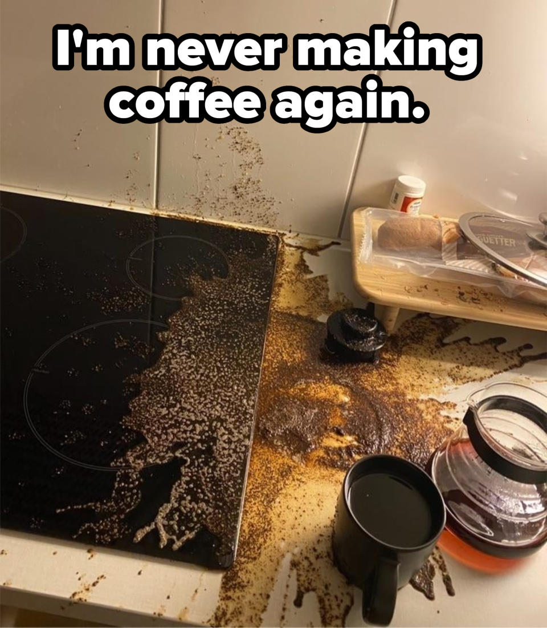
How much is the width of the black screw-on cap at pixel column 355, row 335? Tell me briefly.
2.7 inches wide.
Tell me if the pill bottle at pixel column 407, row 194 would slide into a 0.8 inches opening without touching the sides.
no
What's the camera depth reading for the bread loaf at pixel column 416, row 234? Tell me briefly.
Roughly 44.8 inches from the viewpoint.
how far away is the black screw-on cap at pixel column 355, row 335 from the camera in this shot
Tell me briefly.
Looks like 42.1 inches.
